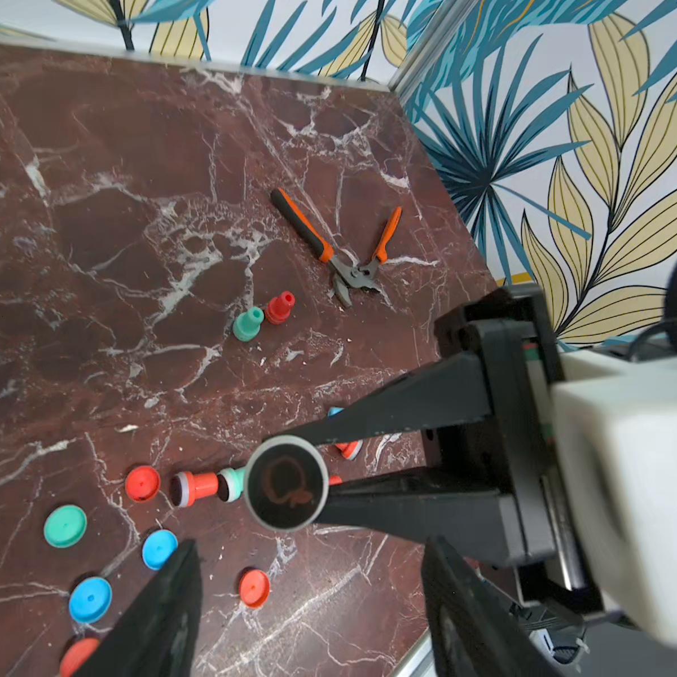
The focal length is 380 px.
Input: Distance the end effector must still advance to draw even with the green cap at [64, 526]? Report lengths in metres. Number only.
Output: 0.132
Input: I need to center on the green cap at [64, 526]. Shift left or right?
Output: left
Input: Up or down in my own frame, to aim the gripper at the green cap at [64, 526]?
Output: down
